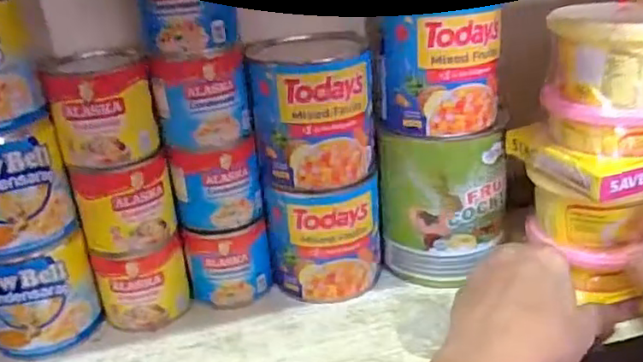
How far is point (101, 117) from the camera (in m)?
0.374
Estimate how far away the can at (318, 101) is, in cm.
43.8
